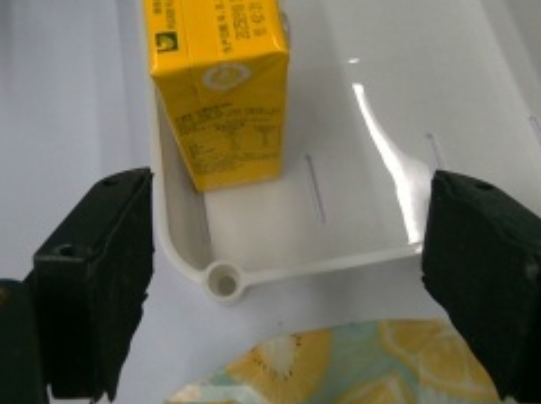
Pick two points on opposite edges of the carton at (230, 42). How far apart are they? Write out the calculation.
Real span ≈ 4.1 cm
Edge pixels: (148, 58), (284, 32)
Span in the image = √((284 - 148)² + (58 - 32)²) = 138 px
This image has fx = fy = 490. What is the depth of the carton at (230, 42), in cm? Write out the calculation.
Depth = focal length · real span / span in the image = 490 · 4.1 / 138 = 14.6 cm
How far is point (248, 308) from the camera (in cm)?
22.1
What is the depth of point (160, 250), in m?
0.232
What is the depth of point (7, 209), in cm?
24.2
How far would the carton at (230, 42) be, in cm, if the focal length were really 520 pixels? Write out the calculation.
Depth = focal length · real span / span in the image = 520 · 4.1 / 138 = 15.4 cm
